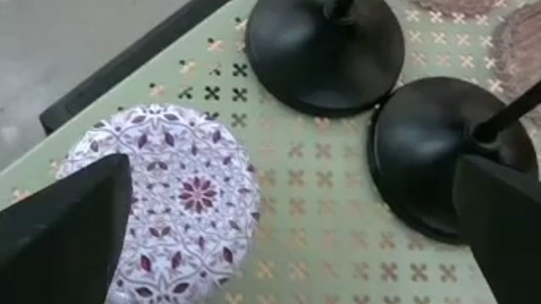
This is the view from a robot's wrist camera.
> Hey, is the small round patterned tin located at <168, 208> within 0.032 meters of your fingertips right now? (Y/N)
N
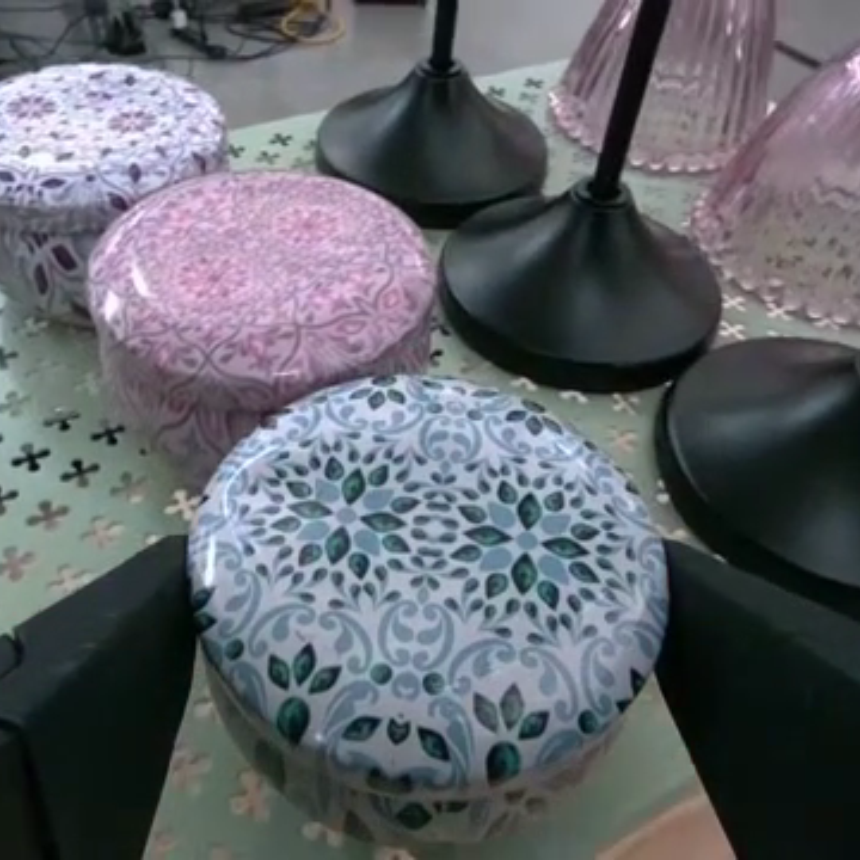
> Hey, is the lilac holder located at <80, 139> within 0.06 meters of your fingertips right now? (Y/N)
N
